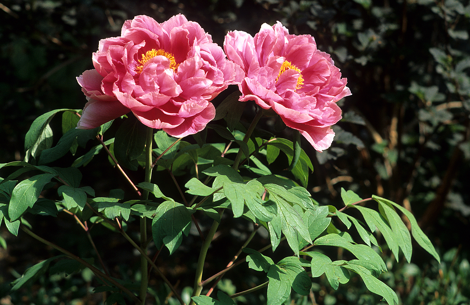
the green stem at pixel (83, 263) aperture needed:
0.6 centimeters
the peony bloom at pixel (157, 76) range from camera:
48.4 centimeters
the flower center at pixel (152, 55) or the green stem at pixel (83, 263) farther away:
the green stem
